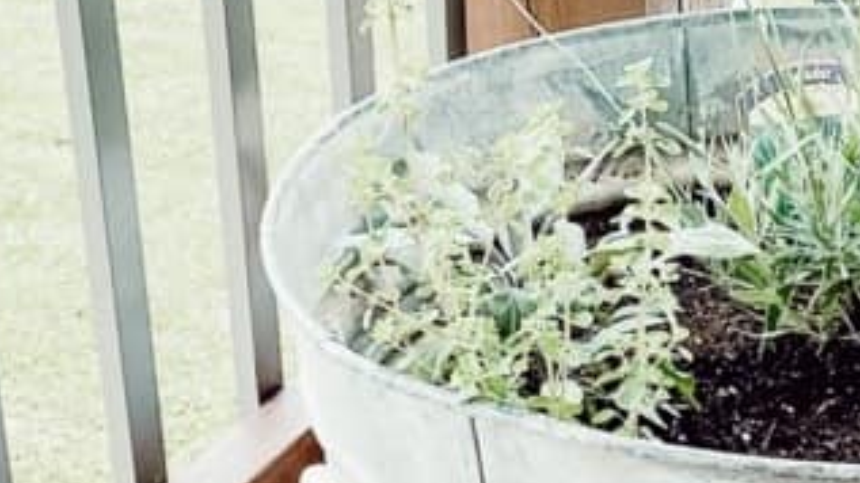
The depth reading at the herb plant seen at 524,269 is 5 feet.
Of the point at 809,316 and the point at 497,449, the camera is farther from the point at 809,316.
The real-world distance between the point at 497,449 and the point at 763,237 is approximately 1 foot.
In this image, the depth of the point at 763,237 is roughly 5 feet.
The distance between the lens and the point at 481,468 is 5 feet.
